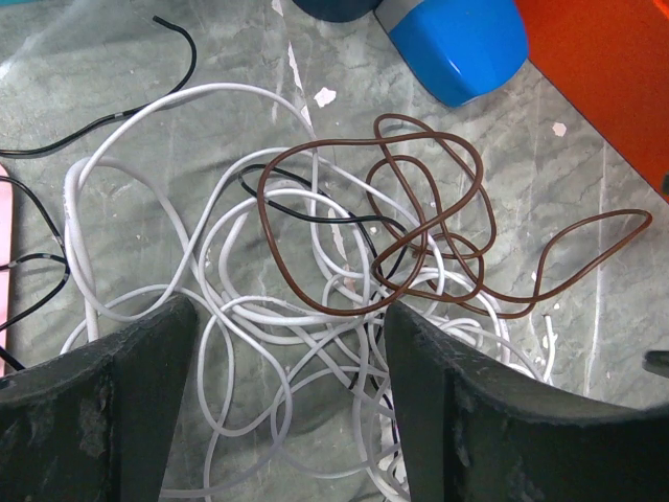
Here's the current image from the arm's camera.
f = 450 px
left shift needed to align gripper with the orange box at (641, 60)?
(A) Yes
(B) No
(B) No
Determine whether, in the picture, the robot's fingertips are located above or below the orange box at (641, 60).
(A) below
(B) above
(A) below
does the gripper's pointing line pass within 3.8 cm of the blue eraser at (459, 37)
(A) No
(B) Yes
(A) No
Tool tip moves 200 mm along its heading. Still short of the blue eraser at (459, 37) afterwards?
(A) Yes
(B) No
(B) No
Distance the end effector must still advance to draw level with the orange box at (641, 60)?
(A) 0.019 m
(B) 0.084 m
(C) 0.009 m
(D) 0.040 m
(B) 0.084 m
